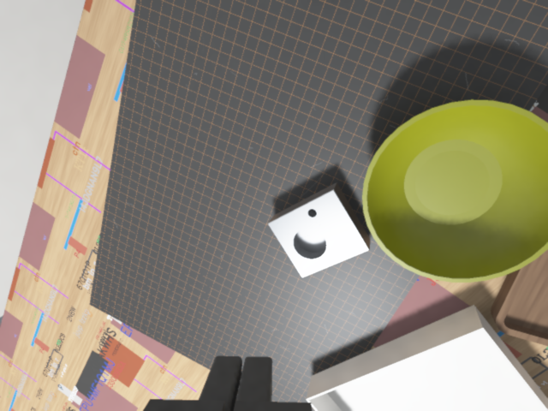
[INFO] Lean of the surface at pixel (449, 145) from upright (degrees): 88
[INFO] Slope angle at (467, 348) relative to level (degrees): 0
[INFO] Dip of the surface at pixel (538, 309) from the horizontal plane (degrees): 0
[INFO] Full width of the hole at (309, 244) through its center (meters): 0.03
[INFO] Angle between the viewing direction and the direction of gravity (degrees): 26
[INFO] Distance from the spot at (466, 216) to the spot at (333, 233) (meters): 0.10
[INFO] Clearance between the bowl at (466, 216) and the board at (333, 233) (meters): 0.02
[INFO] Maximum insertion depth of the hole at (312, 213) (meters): 0.01
